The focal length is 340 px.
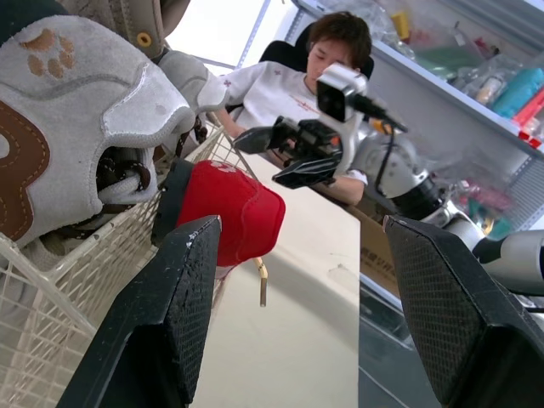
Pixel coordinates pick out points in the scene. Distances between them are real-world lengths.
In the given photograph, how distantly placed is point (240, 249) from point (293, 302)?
0.243 meters

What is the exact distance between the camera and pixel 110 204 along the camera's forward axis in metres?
0.150

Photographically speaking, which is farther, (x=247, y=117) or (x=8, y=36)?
(x=247, y=117)

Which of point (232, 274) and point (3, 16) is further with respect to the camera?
point (232, 274)

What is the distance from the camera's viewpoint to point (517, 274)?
13.96 inches

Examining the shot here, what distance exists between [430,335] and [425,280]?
0.012 m

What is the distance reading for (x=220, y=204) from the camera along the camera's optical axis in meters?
0.191

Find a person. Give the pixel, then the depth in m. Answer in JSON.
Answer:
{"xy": [294, 85], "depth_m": 1.221}

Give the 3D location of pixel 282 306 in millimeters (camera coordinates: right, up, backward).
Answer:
(10, -123, -399)

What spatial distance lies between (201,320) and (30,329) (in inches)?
3.79

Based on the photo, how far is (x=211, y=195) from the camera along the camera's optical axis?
0.192m

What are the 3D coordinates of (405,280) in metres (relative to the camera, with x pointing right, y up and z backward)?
(0.035, -0.021, -0.089)

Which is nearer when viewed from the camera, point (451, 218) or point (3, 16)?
point (3, 16)

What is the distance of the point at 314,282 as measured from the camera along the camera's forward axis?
47.7cm

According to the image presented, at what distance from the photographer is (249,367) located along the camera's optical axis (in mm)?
304

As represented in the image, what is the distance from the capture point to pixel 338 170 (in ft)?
1.206

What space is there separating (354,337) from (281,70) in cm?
105.5

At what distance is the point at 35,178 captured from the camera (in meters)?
0.124
